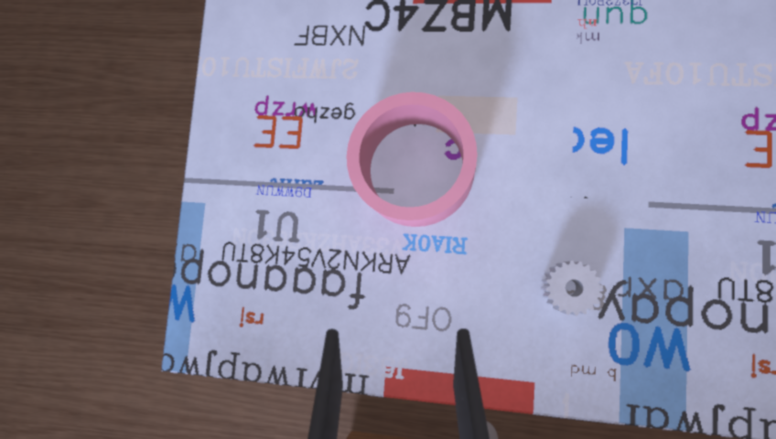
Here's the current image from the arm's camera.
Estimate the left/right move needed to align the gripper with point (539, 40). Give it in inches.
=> right 4.6
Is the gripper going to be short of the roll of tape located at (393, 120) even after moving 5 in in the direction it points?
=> Yes
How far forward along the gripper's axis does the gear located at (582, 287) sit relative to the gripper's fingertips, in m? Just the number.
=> 0.186
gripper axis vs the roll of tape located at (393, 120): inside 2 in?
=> Yes
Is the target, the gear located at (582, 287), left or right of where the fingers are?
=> right
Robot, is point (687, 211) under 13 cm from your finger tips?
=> No
